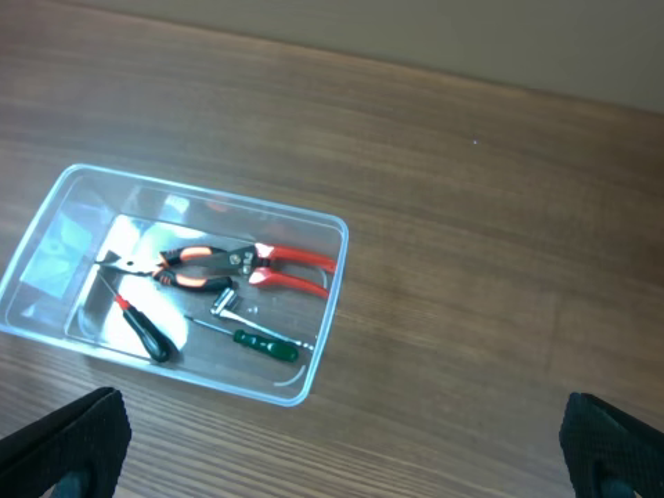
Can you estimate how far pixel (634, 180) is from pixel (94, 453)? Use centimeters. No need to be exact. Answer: about 65cm
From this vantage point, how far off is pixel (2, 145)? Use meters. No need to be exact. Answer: about 0.62m
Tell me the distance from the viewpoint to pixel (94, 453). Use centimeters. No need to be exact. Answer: about 8cm
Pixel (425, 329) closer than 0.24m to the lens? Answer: no
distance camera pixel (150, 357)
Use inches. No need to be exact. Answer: about 20in
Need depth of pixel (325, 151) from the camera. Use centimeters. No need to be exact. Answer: about 59cm
